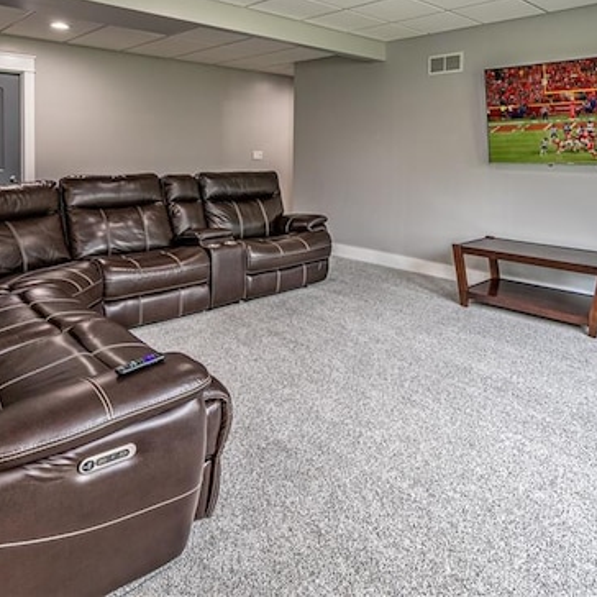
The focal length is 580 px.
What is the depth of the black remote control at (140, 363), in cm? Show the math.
Opposite edges: (115, 374), (164, 355)
Actual size across the view ≈ 14.9 cm
Apparent size = √((164 − 115)² + (374 − 355)²) = 53 px
Depth = focal length × actual size ÷ apparent size = 580 × 14.9 ÷ 53 = 163.1 cm
